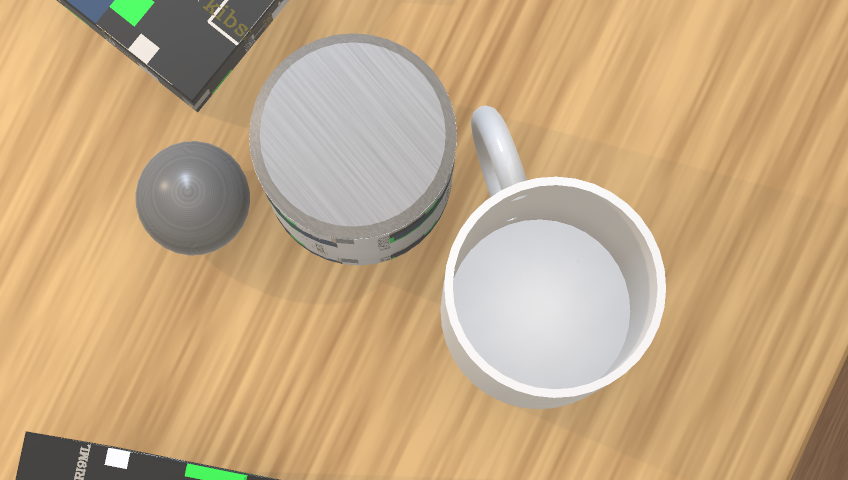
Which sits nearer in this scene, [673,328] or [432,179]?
[432,179]

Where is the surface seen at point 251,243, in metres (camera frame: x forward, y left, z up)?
(0.996, 0.068, -0.001)

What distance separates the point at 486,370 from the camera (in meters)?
0.877

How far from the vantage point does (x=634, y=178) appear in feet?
3.281

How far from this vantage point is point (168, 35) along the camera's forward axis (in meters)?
0.979

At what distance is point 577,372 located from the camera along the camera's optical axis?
3.241ft

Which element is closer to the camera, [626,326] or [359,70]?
[359,70]

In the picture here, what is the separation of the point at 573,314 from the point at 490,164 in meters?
0.072

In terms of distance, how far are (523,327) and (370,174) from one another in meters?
0.130

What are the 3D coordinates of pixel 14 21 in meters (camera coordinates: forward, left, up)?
(1.005, 0.164, 0.088)

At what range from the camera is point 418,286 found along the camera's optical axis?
3.265 ft

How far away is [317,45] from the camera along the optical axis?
0.895m

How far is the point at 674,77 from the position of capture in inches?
39.53

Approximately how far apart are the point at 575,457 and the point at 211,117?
198 mm

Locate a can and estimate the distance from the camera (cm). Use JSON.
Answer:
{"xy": [354, 147], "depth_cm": 89.0}

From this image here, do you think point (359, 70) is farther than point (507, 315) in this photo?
No

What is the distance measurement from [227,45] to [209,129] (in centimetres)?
4.0

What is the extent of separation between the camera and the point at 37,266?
3.265ft
